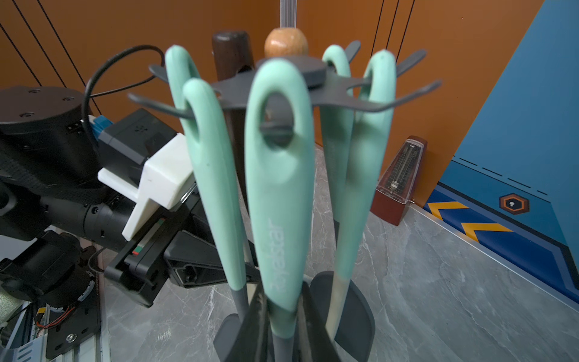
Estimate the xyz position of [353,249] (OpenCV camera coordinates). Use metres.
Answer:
(0.037, 0.036, 0.108)

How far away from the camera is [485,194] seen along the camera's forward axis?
46.6cm

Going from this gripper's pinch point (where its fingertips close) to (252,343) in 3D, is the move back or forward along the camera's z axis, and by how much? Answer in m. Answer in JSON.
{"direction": "back", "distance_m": 0.038}

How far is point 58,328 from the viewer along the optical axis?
35.5 centimetres

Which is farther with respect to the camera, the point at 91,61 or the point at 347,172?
the point at 91,61

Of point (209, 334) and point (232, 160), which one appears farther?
point (209, 334)

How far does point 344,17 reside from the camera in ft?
1.878

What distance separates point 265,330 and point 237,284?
0.059m

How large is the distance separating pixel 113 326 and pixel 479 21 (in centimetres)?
84.4

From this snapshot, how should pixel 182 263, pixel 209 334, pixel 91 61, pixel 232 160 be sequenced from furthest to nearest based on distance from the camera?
pixel 91 61 > pixel 209 334 > pixel 182 263 > pixel 232 160

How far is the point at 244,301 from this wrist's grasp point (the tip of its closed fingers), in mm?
53

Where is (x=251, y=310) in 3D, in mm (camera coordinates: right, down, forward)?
(-11, 43, 70)

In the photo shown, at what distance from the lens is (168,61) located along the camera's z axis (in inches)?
2.82

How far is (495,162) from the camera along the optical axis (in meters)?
0.432

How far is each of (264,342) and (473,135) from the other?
1.920 ft

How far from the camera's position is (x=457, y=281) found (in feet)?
1.382

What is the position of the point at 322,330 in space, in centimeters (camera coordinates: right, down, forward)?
(1.2, 4.4, 6.2)

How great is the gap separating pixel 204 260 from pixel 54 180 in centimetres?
12.2

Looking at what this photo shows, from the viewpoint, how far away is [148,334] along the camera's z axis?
35.2 centimetres

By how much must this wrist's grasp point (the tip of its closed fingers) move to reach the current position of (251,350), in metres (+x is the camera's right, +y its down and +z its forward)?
(-0.009, -0.007, -0.040)

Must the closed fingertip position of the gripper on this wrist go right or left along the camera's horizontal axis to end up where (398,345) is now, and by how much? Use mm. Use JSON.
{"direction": "right", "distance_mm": 194}

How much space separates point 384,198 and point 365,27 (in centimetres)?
42.2

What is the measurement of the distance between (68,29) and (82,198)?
0.513m

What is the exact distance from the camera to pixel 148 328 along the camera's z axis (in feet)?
1.176

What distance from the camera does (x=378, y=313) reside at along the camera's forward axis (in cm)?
37.6

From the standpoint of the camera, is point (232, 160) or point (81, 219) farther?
point (81, 219)

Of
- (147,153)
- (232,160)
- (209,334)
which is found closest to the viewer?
(232,160)
